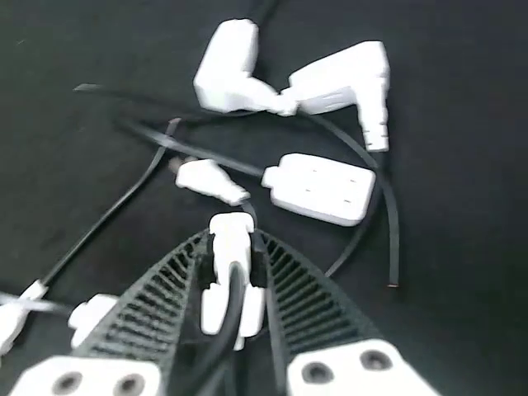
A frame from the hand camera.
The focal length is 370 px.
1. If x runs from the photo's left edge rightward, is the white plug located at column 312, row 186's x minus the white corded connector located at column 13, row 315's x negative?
no
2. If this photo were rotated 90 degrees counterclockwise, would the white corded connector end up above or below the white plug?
below
